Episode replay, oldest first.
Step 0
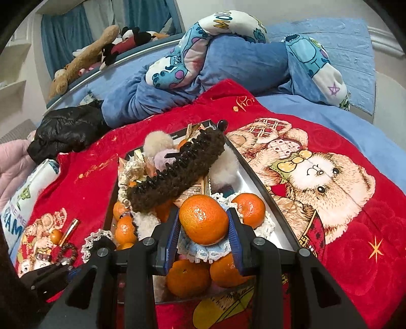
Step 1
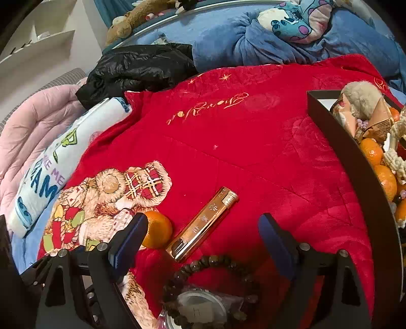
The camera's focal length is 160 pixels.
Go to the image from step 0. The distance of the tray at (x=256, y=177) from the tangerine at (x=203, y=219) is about 3.9 inches.
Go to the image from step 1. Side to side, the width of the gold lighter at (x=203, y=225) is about 0.7 inches.
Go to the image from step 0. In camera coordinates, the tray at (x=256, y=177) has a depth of 6.7 inches.
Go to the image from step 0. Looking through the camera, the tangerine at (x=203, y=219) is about 3.9 inches away.
